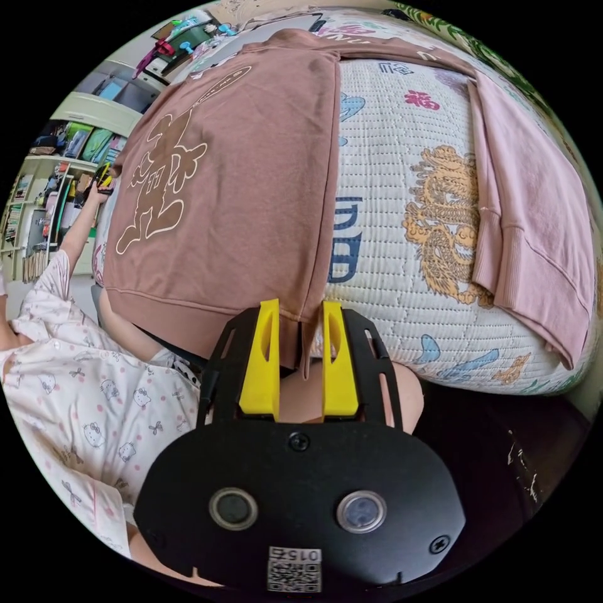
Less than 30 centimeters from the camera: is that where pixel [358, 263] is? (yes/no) yes
